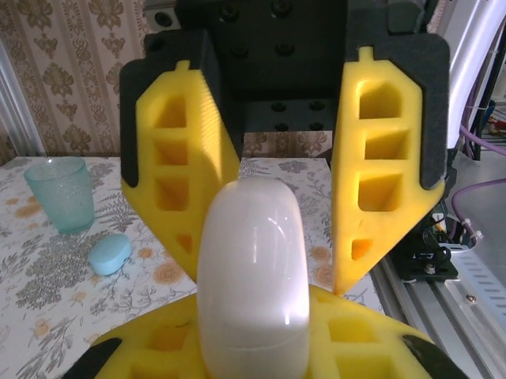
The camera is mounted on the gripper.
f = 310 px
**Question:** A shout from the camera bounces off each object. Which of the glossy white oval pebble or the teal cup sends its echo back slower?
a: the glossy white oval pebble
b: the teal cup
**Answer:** b

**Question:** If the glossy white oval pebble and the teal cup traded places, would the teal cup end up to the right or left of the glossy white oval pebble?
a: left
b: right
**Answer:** b

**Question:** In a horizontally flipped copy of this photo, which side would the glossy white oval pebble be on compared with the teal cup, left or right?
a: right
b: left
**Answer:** b

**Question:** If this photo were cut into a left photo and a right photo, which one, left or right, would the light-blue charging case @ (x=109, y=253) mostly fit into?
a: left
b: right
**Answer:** a

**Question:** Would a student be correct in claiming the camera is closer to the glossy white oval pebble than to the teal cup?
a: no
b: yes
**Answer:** b

